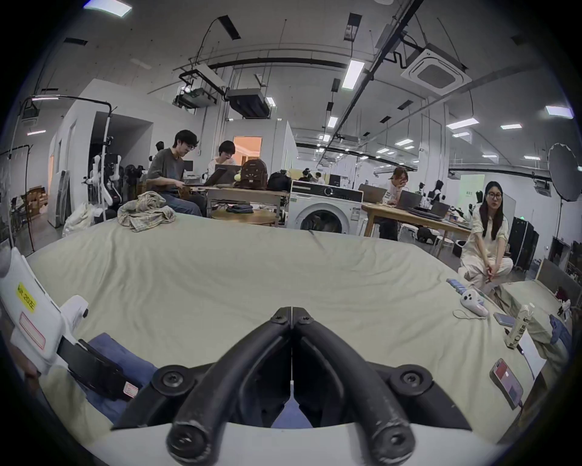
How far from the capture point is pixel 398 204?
1.56m

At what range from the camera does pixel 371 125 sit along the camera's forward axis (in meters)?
6.44

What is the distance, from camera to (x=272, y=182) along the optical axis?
4.608 feet

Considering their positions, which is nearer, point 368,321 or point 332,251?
point 368,321

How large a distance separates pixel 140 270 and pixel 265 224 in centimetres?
121.1

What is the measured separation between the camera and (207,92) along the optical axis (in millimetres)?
3803

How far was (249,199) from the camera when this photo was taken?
1.49 metres

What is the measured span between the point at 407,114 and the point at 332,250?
830.2 cm

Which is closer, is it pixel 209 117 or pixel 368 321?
pixel 368 321

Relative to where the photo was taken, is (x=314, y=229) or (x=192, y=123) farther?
(x=192, y=123)

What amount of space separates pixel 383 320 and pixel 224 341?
0.33m

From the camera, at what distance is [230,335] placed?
0.830ft

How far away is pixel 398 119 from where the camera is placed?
18.041 ft

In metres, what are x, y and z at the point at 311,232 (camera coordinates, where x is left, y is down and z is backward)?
(-0.111, -0.006, -0.920)

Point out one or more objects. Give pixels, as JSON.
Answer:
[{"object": "long white ceiling strip lights", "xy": [353, 73]}]

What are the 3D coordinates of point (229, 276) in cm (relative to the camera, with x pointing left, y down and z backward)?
(16.2, 11.4, -42.4)

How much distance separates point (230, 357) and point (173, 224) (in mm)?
904

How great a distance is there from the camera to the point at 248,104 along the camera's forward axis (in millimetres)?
4225
